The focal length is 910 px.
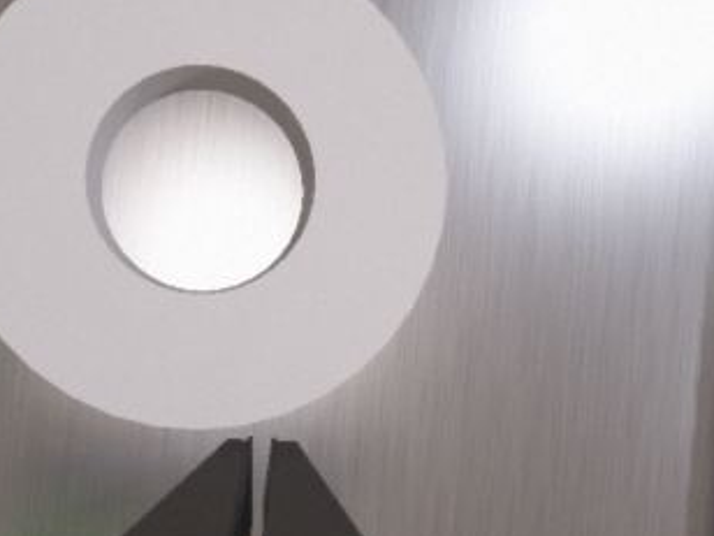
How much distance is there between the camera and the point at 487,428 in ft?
0.500

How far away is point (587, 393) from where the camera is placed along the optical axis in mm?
155

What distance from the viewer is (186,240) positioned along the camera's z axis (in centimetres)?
14.4

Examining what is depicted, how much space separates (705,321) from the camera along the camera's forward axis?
0.158 metres

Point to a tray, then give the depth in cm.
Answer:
[529,356], 15.3 cm

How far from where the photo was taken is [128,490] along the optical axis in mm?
143

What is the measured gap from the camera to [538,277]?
0.154 metres

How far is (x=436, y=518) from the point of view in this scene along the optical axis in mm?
151

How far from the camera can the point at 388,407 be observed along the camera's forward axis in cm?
15.0
